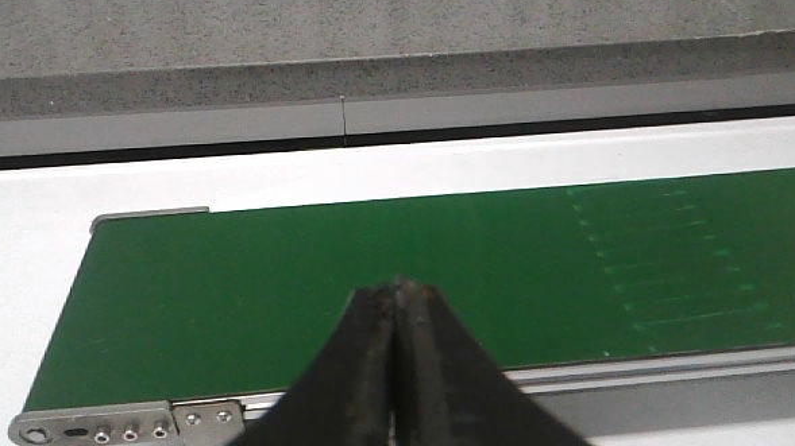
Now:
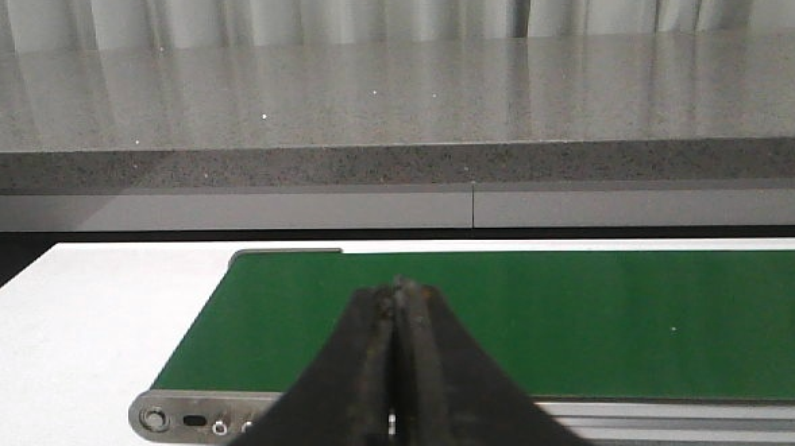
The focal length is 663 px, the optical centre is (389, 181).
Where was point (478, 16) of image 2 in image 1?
out of view
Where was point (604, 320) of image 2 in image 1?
[454, 282]
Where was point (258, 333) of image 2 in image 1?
[129, 327]
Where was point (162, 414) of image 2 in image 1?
[42, 431]
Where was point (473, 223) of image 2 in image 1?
[344, 132]
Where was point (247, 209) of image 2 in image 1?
[106, 132]
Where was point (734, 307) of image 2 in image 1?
[565, 259]
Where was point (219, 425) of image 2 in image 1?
[100, 435]
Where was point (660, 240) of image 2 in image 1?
[519, 139]
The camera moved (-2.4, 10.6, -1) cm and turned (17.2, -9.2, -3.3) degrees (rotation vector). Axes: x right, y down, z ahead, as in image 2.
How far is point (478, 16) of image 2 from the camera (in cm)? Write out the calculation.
Match in image 1: out of view, so can't triangulate
Depth ≈ 107.8 cm
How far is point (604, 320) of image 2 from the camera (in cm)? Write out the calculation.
Match in image 1: (454, 282)
Lens distortion: small
With the camera's turn undone = (454, 282) rotated by (-17.2, 9.2, 3.3) degrees = (564, 517)
Parallax in y = 517 − 320 = 197 px
Pixels from centre = 517 − 181 = 336 px
Depth = (focal length × move down − pixels from centre × move ahead) ÷ parallax = (663 × 10.6 − 336 × (-1)) ÷ 197 = (7027.8 − (-336)) ÷ 197 = 7363.8 ÷ 197 = 37.4 cm
